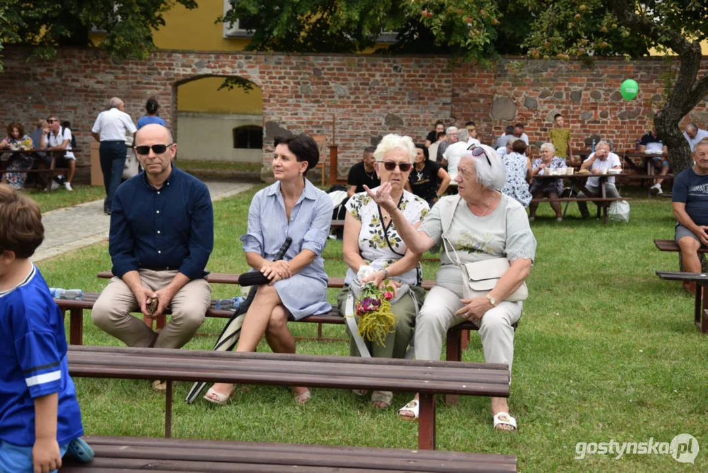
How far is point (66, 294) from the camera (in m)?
5.566
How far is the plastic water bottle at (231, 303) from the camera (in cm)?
549.6
